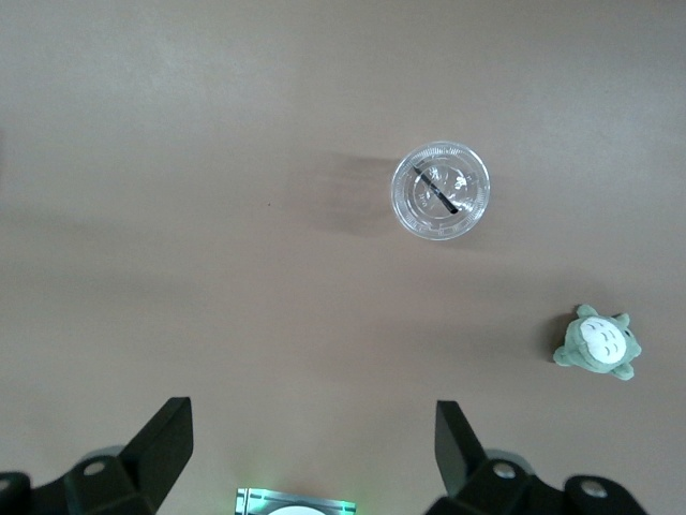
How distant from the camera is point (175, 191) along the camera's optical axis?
557 mm

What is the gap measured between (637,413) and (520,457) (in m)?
0.190

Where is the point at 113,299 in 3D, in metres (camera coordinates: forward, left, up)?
(0.597, 0.337, -0.059)

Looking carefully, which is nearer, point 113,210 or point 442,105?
point 442,105

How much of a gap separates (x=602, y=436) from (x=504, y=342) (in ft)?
0.770

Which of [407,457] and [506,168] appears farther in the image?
[407,457]

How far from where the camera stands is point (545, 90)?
0.521 m

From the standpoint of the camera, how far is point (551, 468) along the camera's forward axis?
0.663 meters

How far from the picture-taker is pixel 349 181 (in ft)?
1.812

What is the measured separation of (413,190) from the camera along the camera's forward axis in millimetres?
416

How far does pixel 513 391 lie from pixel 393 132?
1.390ft

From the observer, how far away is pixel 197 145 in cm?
54.2

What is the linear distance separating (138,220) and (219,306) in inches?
6.35

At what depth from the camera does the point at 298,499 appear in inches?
26.92

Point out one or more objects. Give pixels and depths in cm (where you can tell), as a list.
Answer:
- clear lidded cup (441, 192)
- grey-green plush (597, 343): 53.3 cm

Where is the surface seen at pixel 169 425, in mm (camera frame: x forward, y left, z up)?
(130, 56, -52)

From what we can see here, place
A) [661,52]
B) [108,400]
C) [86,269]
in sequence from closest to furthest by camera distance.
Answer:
[661,52]
[86,269]
[108,400]

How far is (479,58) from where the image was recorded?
513mm
